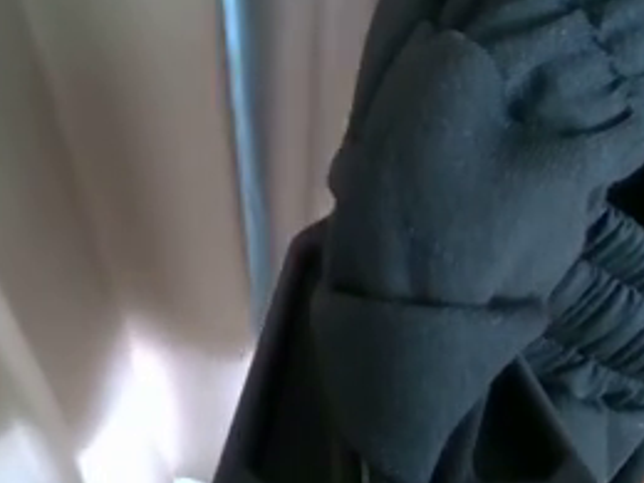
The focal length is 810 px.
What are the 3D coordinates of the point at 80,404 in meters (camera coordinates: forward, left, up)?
(0.816, 0.248, -0.167)

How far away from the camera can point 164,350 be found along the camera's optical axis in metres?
0.874

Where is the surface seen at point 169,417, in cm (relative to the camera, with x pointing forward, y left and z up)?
(99.6, 19.1, -21.9)

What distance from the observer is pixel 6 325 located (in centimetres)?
67.5

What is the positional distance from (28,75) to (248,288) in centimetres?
29.3

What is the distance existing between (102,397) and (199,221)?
28.3 cm

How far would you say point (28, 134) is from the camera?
1.861 ft

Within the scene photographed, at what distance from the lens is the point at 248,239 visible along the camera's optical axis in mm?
705

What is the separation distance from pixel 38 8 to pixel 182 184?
0.192 metres

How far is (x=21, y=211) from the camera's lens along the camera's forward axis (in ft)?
2.002

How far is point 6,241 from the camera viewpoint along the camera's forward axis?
62.0 cm

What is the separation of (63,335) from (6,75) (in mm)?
297

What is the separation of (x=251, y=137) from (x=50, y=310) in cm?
25.2

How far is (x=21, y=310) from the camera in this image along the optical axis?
2.223 feet

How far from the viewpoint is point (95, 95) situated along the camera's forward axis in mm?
563

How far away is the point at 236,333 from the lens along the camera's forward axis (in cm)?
80.6

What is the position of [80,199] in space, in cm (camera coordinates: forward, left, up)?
(65.8, 19.7, 3.4)
